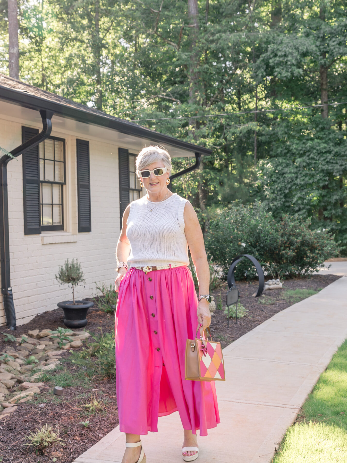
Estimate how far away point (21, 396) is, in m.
4.273
